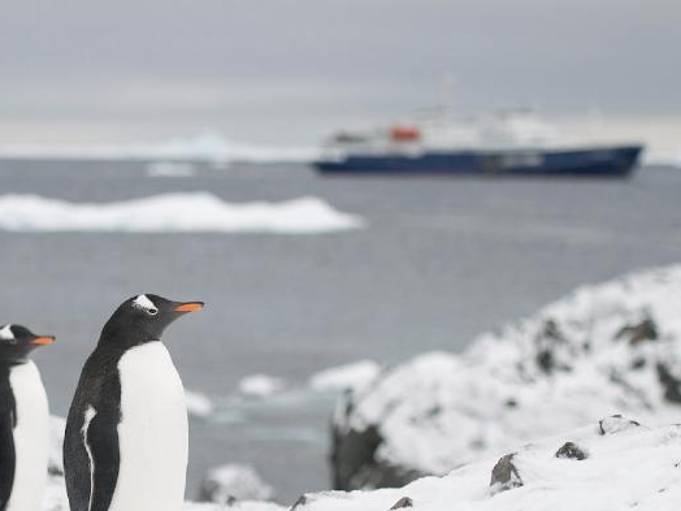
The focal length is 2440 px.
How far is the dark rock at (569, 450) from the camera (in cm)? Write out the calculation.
Edge pixels: (555, 452), (588, 456)
Physical size ≈ 9.7 cm
Size in pixels = sqrt((588 - 555)^2 + (456 - 452)^2) = 33 px
Distance from the camera = focal length * physical size / size in pixels = 2440 * 9.7 / 33 = 717.2 cm
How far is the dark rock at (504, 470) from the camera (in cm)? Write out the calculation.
Edge pixels: (502, 455), (511, 489)
Physical size ≈ 9.6 cm
Size in pixels = sqrt((511 - 502)^2 + (489 - 455)^2) = 35 px
Distance from the camera = focal length * physical size / size in pixels = 2440 * 9.6 / 35 = 669.3 cm
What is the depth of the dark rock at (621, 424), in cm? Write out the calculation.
Edge pixels: (598, 433), (639, 422)
Physical size ≈ 13.0 cm
Size in pixels = sqrt((639 - 598)^2 + (433 - 422)^2) = 42 px
Distance from the camera = focal length * physical size / size in pixels = 2440 * 13.0 / 42 = 755.2 cm
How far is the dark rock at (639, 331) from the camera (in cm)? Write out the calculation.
Edge pixels: (616, 339), (655, 322)
Physical size ≈ 29.2 cm
Size in pixels = sqrt((655 - 616)^2 + (339 - 322)^2) = 43 px
Distance from the camera = focal length * physical size / size in pixels = 2440 * 29.2 / 43 = 1656.9 cm
